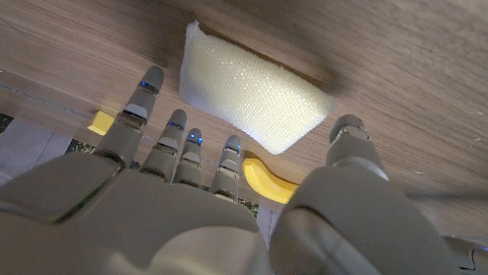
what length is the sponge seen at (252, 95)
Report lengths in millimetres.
103 millimetres
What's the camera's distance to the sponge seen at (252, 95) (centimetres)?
15.2 centimetres
